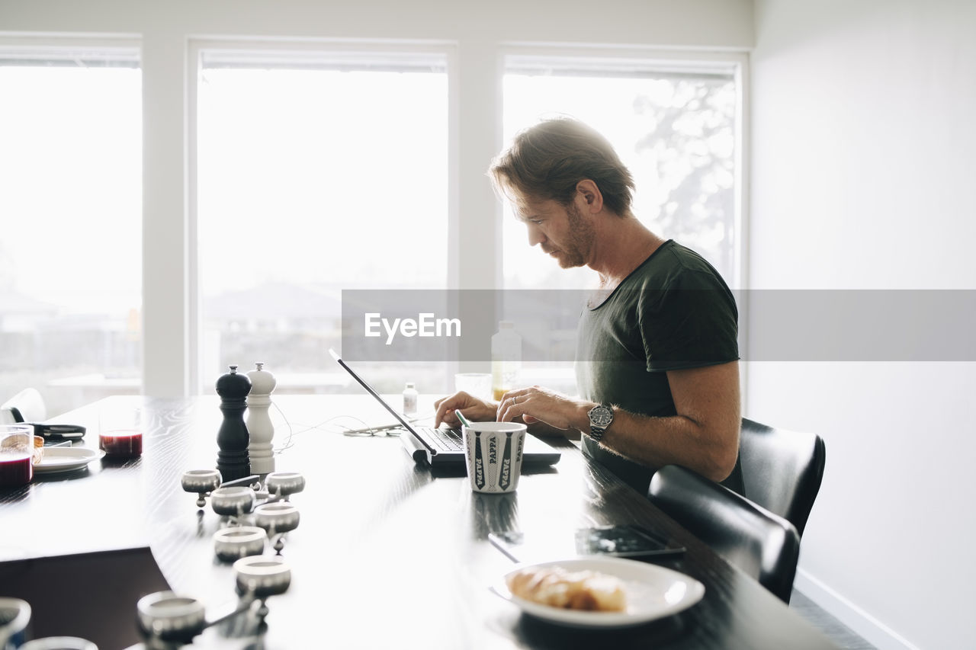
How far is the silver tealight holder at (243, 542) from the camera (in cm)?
81.2
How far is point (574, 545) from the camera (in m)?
0.855
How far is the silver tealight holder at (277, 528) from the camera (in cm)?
87.5
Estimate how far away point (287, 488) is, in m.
1.031
